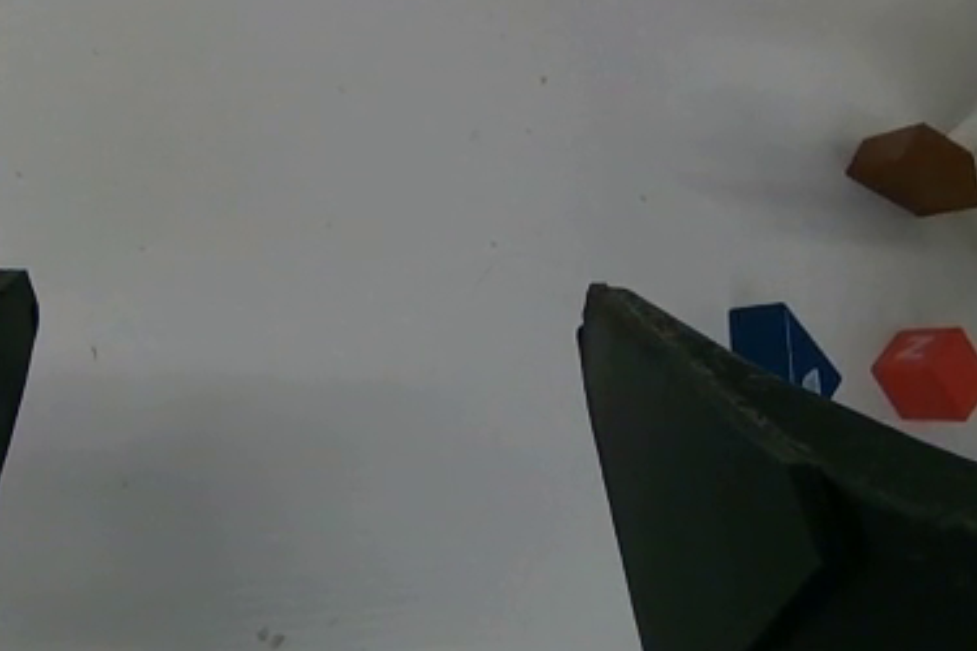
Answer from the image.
Would the red cube at (934, 378) survive a crop that discards the left half of the image?
Yes.
Suppose the red cube at (934, 378) is slid to the left in the camera's view while the gripper stays still. Relative to the gripper, is the red cube at (934, 378) moving toward it or away from it?
Toward it.
